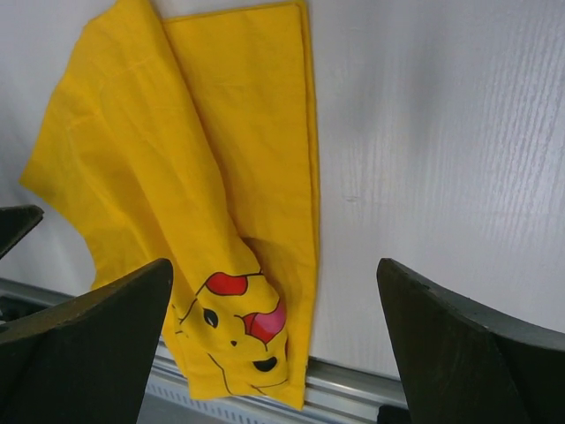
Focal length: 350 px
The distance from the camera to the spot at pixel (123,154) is 30 centimetres.
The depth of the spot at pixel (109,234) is 37 centimetres.
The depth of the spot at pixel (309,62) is 22 centimetres.
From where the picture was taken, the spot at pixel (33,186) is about 39 centimetres away.
